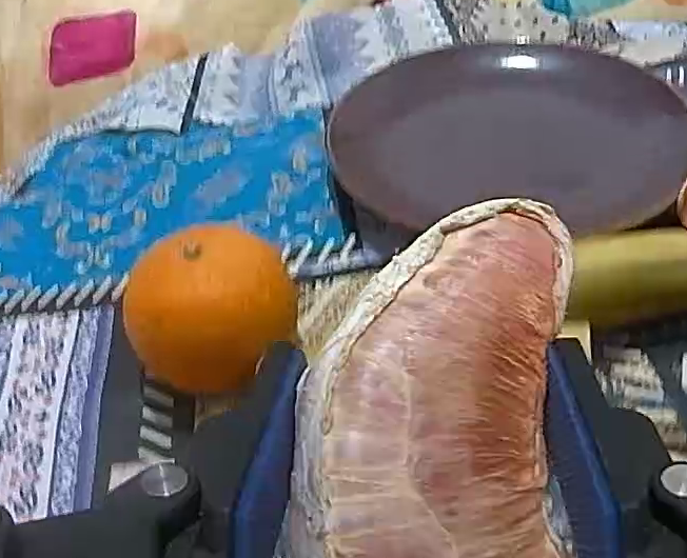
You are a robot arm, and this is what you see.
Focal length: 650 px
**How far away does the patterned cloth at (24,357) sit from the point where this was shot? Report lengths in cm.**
It's 27.1 centimeters away.

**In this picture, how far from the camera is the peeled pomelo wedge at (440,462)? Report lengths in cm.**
9.9 centimeters, roughly.

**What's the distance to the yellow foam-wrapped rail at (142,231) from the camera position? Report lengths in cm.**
The camera can't see the yellow foam-wrapped rail from here.

